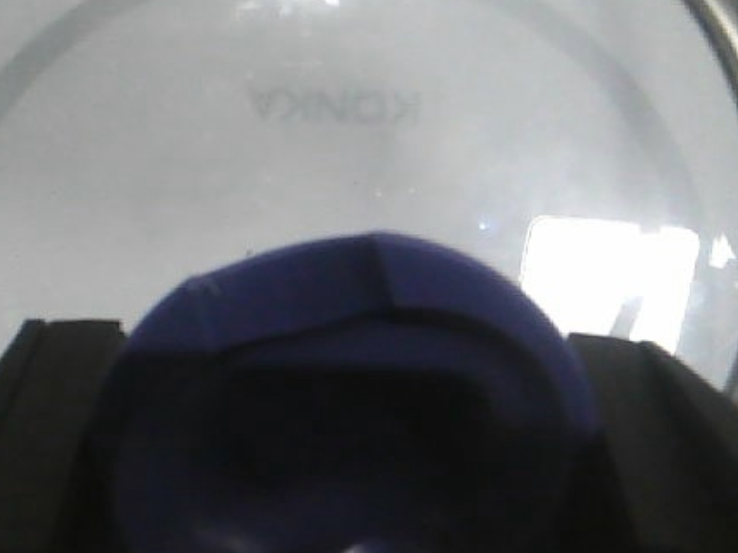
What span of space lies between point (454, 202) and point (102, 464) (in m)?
0.103

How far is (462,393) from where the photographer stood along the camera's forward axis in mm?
89

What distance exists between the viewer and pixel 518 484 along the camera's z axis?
0.093 metres

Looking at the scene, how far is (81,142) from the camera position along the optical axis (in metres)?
0.163

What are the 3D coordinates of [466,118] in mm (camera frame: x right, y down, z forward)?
(20, -32, 169)

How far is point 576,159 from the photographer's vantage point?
0.174 m

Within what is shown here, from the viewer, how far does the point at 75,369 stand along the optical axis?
0.319 ft

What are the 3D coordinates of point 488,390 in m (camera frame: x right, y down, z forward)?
(0.012, 0.012, 0.090)

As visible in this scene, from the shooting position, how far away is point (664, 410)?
9.8 cm

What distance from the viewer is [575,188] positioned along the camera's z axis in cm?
17.6

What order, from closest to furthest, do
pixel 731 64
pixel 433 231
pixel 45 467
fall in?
pixel 45 467, pixel 731 64, pixel 433 231

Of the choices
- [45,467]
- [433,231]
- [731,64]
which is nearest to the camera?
[45,467]

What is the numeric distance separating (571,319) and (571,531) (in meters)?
0.092

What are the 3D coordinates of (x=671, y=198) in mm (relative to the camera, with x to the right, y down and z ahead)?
(63, -16, 179)

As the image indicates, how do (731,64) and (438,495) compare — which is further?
(731,64)

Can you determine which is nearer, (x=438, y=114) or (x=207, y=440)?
(x=207, y=440)

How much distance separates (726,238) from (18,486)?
5.95 inches

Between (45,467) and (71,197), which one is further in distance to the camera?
(71,197)

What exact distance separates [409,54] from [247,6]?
0.033m

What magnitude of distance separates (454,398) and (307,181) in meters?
0.089

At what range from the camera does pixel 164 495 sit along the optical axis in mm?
89

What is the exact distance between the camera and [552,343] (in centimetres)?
9.0
